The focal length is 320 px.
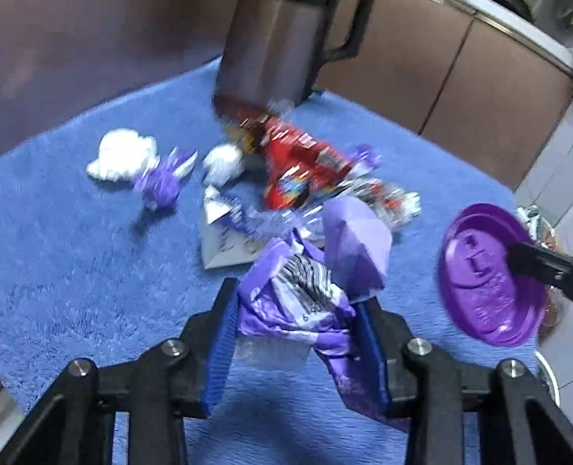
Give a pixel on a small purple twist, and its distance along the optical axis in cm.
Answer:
(161,183), 25.1 cm

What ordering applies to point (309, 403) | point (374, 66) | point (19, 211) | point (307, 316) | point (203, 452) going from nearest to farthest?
1. point (307, 316)
2. point (203, 452)
3. point (309, 403)
4. point (19, 211)
5. point (374, 66)

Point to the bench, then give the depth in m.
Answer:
(38, 246), 0.207 m

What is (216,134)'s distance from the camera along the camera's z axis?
1.214ft

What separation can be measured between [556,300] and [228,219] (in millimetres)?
967

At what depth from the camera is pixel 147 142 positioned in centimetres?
28.2

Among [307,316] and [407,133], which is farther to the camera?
[407,133]

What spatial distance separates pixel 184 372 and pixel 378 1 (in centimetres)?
117.6

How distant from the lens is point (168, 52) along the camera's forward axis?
419 mm

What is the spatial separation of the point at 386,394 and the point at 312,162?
23.1 cm

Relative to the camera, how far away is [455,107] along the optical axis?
0.963 meters

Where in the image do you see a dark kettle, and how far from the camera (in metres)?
(285, 31), 0.372 metres

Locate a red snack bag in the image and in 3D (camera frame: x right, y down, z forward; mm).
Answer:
(295,168), at (8, -55, 274)

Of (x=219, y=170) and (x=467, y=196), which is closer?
(x=219, y=170)

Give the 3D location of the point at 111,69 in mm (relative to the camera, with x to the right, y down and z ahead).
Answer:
(-237, -210, 345)

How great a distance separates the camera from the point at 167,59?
427mm

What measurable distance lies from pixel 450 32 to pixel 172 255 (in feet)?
3.549

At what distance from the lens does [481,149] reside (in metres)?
1.006

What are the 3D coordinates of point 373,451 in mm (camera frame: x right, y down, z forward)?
(55, 146, 171)

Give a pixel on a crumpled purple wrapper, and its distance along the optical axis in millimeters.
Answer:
(301, 294), 111 millimeters

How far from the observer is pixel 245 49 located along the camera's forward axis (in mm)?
396

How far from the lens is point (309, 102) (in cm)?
49.4
